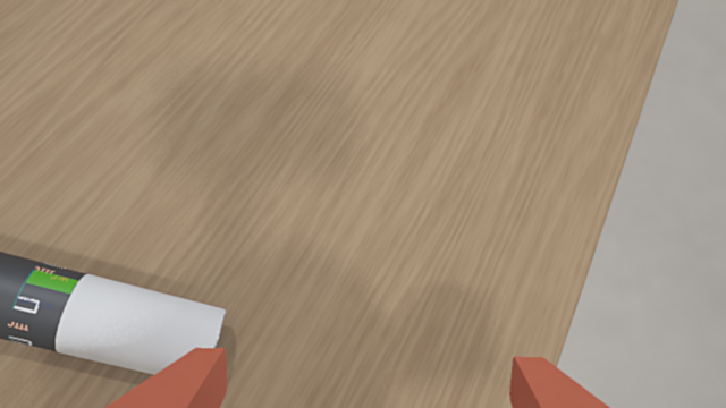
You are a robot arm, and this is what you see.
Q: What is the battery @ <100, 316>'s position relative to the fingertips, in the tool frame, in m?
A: Approximately 0.067 m left, 0.008 m up and 0.010 m forward.
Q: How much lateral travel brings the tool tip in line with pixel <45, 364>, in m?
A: Roughly 0.087 m left for pixel <45, 364>.
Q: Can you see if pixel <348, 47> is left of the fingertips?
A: Yes
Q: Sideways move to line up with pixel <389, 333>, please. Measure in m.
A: Approximately 0.006 m right.
